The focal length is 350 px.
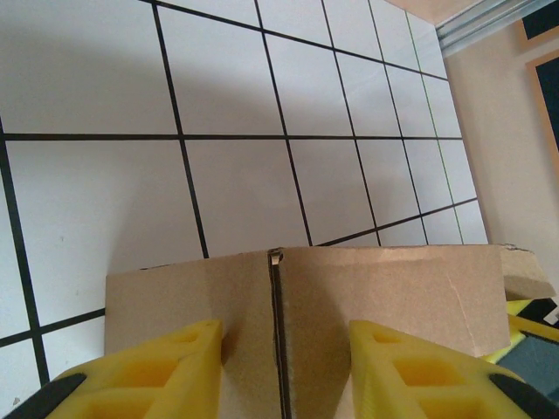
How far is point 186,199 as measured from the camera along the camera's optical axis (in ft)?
0.765

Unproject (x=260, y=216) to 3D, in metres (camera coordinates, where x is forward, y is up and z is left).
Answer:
(0.271, -0.004, 0.013)

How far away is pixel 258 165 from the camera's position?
27.8cm

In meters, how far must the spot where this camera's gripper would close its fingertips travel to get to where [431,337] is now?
0.059

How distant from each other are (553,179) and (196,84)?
0.542 m

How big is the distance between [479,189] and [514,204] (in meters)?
0.055

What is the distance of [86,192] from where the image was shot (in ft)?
0.639

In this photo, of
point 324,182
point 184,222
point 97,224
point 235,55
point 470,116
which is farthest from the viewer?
point 470,116

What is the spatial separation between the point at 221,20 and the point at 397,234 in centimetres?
27.9

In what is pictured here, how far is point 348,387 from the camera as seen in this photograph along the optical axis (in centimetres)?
8.9

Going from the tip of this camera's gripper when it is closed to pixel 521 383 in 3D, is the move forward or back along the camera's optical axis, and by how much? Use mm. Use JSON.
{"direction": "back", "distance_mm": 32}

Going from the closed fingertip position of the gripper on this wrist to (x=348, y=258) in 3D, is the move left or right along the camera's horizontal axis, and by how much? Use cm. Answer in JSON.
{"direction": "right", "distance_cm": 1.9}

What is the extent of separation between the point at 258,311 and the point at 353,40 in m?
0.397

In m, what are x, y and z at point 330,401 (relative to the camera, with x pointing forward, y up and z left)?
(0.085, -0.047, -0.013)

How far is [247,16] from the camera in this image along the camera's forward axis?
0.299 m

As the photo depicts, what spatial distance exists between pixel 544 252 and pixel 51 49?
0.658m

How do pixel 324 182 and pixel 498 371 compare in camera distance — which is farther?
pixel 324 182

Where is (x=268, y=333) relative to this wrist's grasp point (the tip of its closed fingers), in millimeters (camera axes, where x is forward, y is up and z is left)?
(-11, 5, 4)

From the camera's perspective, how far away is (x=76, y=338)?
0.589 ft

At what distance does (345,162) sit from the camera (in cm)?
35.0

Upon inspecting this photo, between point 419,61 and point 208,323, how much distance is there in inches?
21.16

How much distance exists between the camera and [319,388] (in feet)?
0.274

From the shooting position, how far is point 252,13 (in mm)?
304

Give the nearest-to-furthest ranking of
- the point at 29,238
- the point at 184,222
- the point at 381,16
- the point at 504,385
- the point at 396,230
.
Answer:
1. the point at 504,385
2. the point at 29,238
3. the point at 184,222
4. the point at 396,230
5. the point at 381,16

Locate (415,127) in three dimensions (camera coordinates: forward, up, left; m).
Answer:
(0.461, 0.112, -0.184)

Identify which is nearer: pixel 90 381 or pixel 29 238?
pixel 90 381

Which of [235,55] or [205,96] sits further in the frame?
[235,55]
